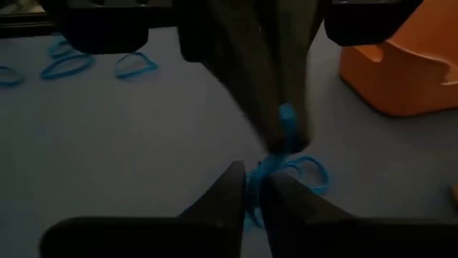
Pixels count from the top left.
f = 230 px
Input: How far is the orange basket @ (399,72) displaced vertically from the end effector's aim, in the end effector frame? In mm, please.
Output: The gripper's vertical error to the orange basket, expressed in its own frame, is 30 mm up.
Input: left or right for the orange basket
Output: To center on the orange basket, the arm must translate right.
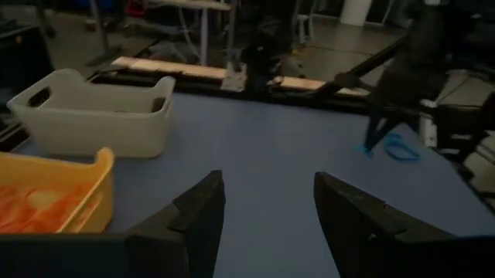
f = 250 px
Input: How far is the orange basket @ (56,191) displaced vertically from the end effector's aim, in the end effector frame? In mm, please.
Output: The gripper's vertical error to the orange basket @ (56,191), expressed in its own frame, is 105 mm down.
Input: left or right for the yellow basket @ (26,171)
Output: To center on the yellow basket @ (26,171), the arm must translate left.
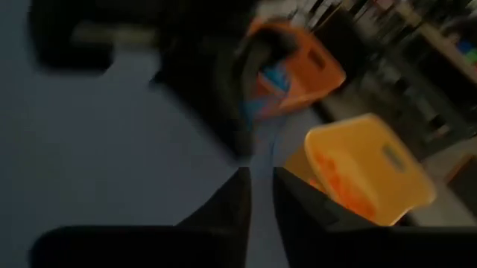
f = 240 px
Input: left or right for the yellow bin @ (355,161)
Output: To center on the yellow bin, the arm must translate right.
